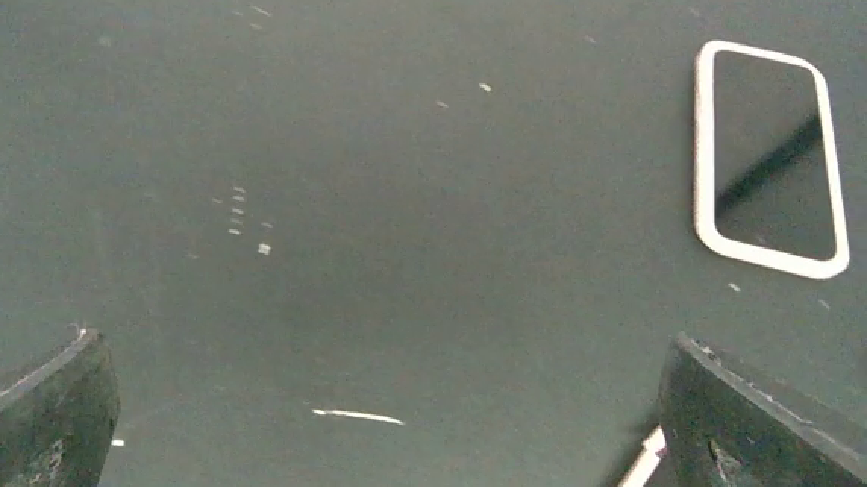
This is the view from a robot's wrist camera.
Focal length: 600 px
- how far is the hand from the phone at pixel 767,170 at the finger tips
(Unit: millimeters)
- 343 mm.
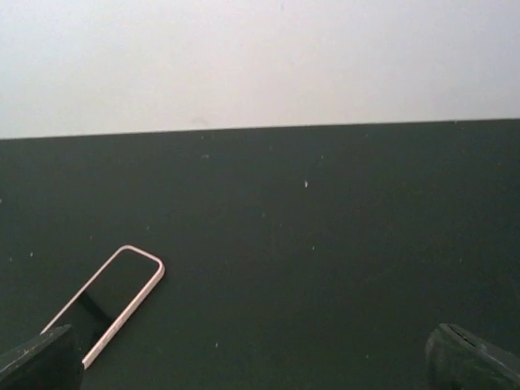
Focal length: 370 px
- how far is the hand from the phone at pixel 101,307 at the finger tips
(Unit: millimeters)
- 381 mm.
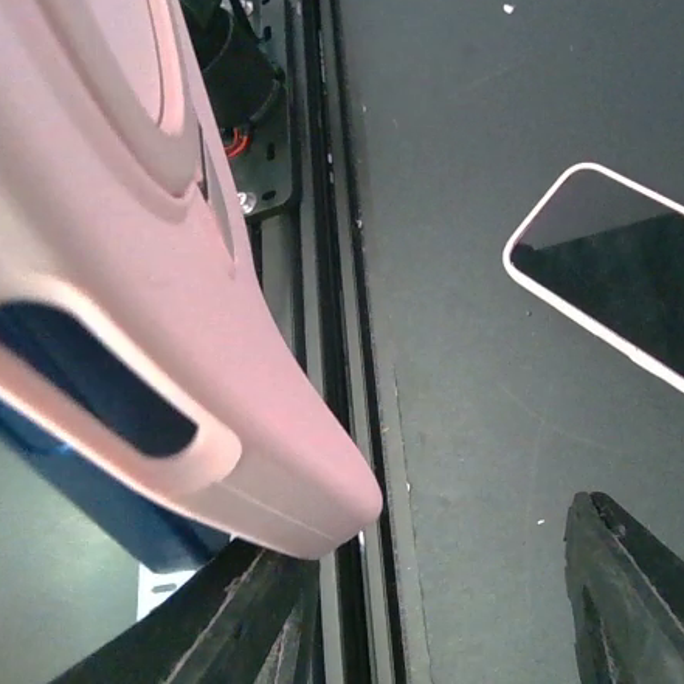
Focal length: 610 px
- how far is the hand from the pink case at pixel 31,225 at the finger tips
(Unit: millimeters)
- 76 mm.
